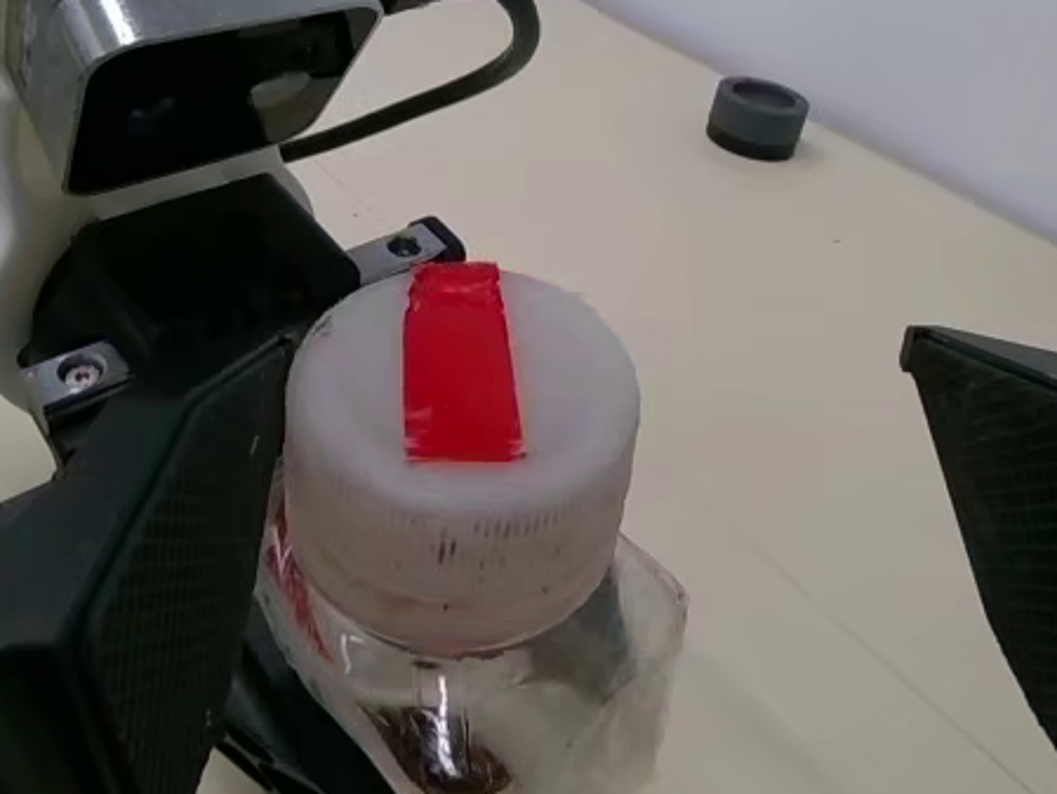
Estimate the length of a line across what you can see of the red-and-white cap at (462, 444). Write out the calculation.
Real size ≈ 4.5 cm
Endpoints: (462, 267), (462, 651)
Size in the image = 651 − 267 = 384 px
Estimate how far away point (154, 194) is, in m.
0.160
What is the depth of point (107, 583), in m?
0.061
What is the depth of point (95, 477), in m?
0.068
